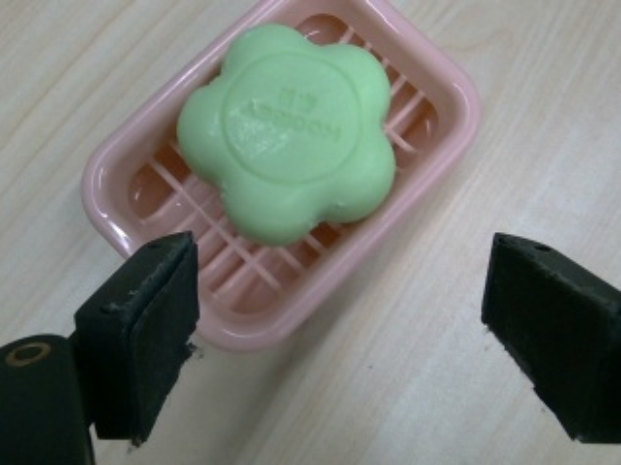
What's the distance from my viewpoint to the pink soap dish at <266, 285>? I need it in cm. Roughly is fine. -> 15 cm
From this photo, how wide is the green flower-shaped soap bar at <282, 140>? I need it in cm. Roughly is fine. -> 6 cm
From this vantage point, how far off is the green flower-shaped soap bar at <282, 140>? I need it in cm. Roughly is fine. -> 12 cm
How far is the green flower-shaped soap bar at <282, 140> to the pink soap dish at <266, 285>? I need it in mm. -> 54 mm
